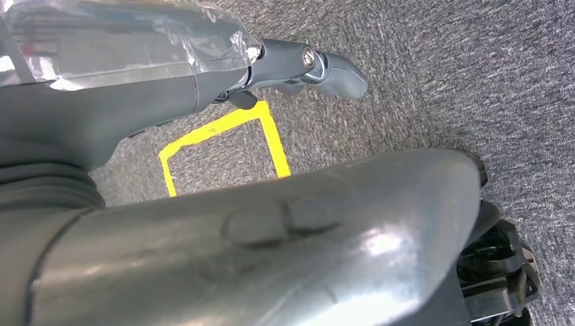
Which sits further from the lens, the spot at x=138, y=170 or the spot at x=568, y=188?
=> The spot at x=138, y=170 is further away.
What is the depth value of the spot at x=322, y=133?
=> It's 61.7 cm away.
What's the camera's distance to the spot at x=452, y=83?
=> 47.7 cm from the camera.
Is the spot at x=405, y=100 in excess of 100 cm from the lens? Yes or no?
=> no
The spot at x=479, y=155 — depth?
=> It's about 47.4 cm away.
